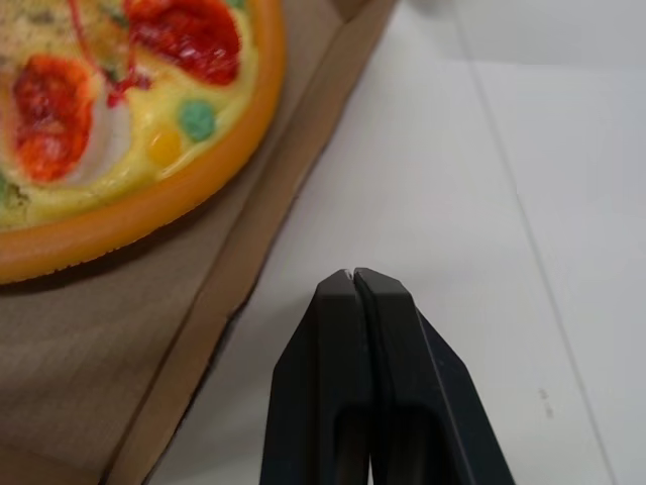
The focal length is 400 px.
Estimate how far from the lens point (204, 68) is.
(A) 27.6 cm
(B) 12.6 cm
(B) 12.6 cm
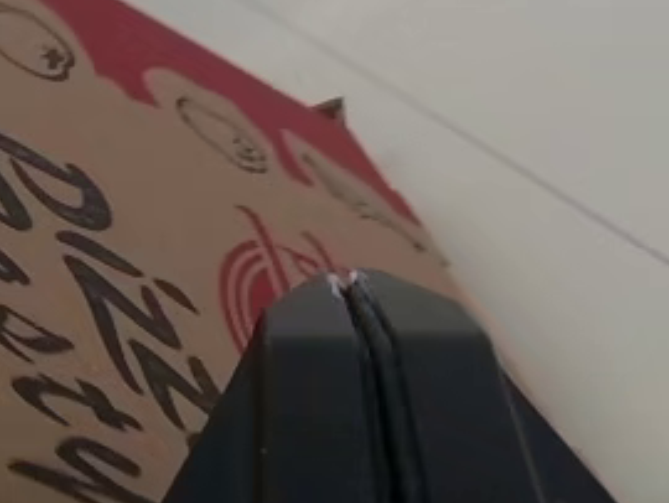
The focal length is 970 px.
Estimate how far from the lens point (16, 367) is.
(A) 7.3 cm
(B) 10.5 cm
(B) 10.5 cm
